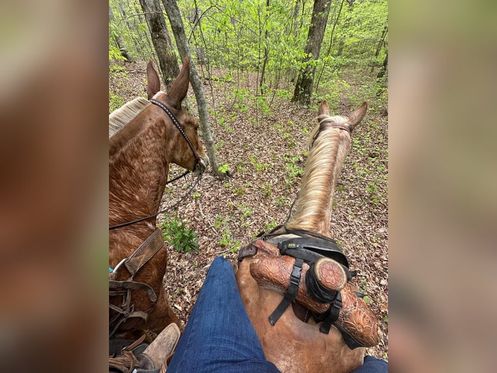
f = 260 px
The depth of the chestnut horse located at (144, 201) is 46.1 inches.
